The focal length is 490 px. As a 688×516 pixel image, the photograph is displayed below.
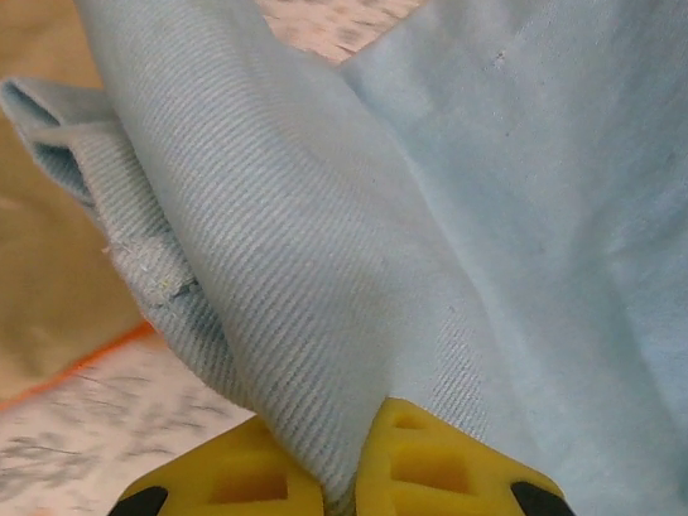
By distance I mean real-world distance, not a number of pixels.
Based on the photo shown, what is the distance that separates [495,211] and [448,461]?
0.569 ft

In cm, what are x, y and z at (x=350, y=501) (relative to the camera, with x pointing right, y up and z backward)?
(0.1, -3.4, -6.8)

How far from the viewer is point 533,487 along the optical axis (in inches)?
2.49

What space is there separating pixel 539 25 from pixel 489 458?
8.56 inches

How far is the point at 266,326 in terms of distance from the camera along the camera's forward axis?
73mm

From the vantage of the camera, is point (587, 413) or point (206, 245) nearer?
point (206, 245)

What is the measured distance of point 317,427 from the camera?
70mm

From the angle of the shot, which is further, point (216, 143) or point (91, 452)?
point (91, 452)

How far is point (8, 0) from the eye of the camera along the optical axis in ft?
0.985

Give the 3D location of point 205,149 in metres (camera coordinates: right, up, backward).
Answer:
(-0.024, 0.018, -0.082)

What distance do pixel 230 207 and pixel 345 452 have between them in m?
0.041

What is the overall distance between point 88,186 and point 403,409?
0.222 ft

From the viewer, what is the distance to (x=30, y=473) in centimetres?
31.1

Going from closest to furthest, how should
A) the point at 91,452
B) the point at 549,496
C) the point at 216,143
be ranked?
the point at 549,496
the point at 216,143
the point at 91,452

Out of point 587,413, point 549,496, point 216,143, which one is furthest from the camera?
point 587,413

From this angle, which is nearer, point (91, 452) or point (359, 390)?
point (359, 390)

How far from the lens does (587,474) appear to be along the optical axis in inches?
7.67

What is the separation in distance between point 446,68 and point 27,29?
260 mm

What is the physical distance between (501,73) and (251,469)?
0.220 m

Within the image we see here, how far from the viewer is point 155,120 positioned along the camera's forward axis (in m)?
0.085

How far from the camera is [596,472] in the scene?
0.644 feet

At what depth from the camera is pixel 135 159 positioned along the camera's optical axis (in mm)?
88

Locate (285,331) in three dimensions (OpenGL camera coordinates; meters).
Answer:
(-0.009, -0.011, -0.073)
